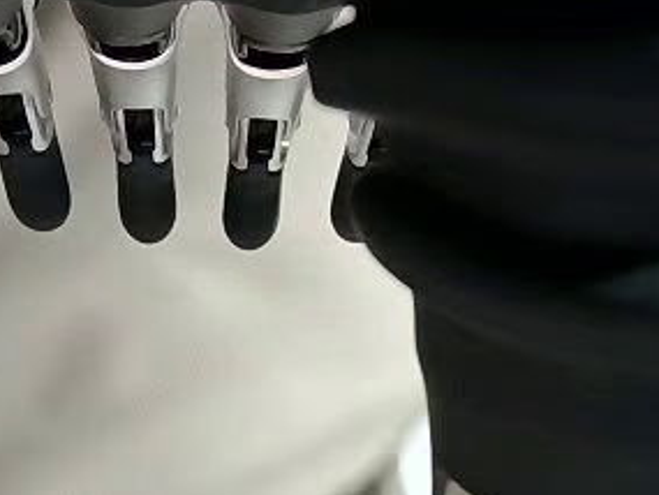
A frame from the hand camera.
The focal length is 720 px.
**From the camera's viewpoint, is the surface at (428, 329) closer in than the surface at (243, 473)? Reply YES or NO.**
YES

**From the camera's viewpoint, is the surface at (345, 232) closer in than the surface at (447, 158)? Reply YES or NO.**
NO

**From the camera's viewpoint, is the surface at (539, 378) closer in than the surface at (359, 364)? Reply YES or NO.**
YES

